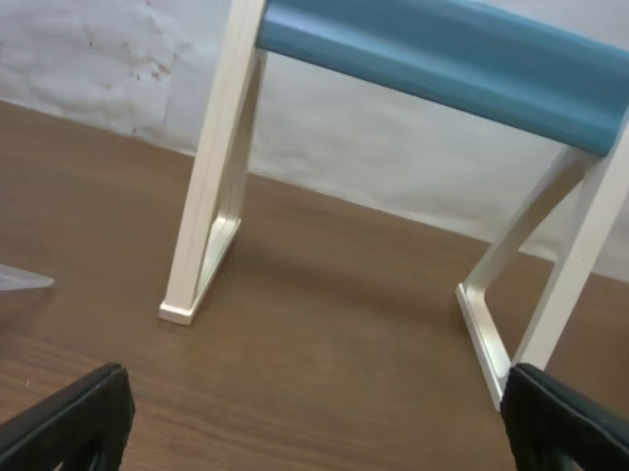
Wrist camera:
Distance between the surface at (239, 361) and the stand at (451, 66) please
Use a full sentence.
distance from the surface at (239, 361) to the stand at (451, 66) is roughly 10.3 inches
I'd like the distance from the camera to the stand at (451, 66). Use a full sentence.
The camera is separated from the stand at (451, 66) by 11.4 inches.
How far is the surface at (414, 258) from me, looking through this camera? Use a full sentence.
From the lens, the surface at (414, 258) is about 21.3 inches away.
